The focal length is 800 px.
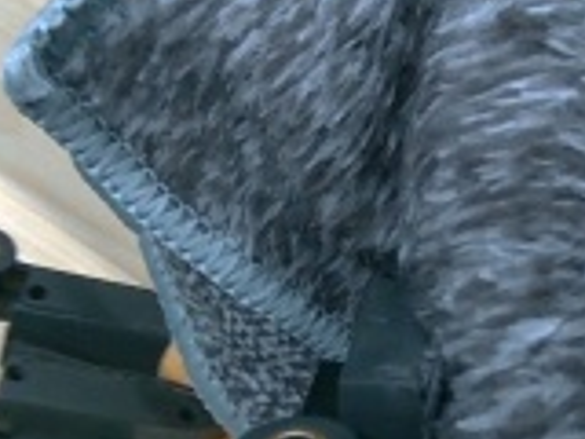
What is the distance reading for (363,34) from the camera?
3.69 inches

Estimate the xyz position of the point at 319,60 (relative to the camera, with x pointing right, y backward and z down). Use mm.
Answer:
(4, -95, -18)

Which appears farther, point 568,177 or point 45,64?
point 45,64

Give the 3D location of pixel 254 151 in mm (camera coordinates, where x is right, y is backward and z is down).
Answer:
(-4, -98, -8)

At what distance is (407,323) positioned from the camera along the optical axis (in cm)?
8.1

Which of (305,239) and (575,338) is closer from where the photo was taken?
(575,338)

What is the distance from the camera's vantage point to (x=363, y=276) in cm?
9.7

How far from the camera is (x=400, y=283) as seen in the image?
0.088 meters

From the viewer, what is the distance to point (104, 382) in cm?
14.5

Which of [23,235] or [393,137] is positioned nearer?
[393,137]

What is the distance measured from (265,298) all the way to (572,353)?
0.044 meters

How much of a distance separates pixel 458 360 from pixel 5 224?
23.9cm

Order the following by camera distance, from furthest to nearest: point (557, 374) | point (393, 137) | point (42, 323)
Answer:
1. point (42, 323)
2. point (393, 137)
3. point (557, 374)

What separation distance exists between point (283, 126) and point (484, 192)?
0.028 metres

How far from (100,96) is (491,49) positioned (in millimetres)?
46

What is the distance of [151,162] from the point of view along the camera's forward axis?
101 millimetres

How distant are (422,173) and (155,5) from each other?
37mm

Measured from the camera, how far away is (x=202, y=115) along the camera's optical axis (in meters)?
0.098

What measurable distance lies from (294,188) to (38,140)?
0.227 m

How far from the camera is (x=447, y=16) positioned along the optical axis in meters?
0.086

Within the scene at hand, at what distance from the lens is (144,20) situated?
97 mm

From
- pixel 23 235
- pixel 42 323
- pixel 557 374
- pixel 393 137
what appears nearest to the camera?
pixel 557 374

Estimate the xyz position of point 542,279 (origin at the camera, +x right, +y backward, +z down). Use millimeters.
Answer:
(24, -72, 6)
